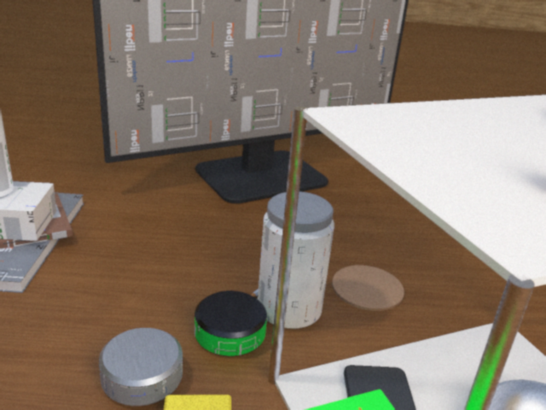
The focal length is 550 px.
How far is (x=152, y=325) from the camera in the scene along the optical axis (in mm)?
658

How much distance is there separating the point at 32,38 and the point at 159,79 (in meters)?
1.295

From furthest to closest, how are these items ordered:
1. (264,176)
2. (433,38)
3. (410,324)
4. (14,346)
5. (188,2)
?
(433,38), (264,176), (188,2), (410,324), (14,346)

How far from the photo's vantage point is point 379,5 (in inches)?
39.47

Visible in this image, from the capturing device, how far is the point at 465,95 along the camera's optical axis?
1.678m

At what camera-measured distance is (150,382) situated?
1.765 ft

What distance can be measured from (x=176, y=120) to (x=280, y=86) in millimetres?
201

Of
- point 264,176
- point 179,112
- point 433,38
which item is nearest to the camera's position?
point 179,112

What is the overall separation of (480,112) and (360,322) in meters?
0.321

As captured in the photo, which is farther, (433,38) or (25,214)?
(433,38)

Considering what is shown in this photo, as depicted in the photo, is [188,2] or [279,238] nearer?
[279,238]

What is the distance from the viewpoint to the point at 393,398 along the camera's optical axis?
1.863ft

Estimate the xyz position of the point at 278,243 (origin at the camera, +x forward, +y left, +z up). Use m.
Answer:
(0.615, -0.006, -0.044)

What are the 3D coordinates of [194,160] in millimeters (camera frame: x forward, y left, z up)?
(1096, 159, 90)

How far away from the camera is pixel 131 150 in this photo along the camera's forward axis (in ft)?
2.918

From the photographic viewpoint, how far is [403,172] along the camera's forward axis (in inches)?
13.78

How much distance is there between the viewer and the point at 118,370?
54.5cm

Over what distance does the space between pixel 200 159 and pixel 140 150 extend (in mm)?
217

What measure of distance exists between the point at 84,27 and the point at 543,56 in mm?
1886

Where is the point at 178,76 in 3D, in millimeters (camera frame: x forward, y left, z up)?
(872, 151, 205)

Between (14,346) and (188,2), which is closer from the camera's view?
(14,346)

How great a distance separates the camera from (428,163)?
1.204 feet

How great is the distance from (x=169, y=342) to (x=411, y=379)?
0.269 meters
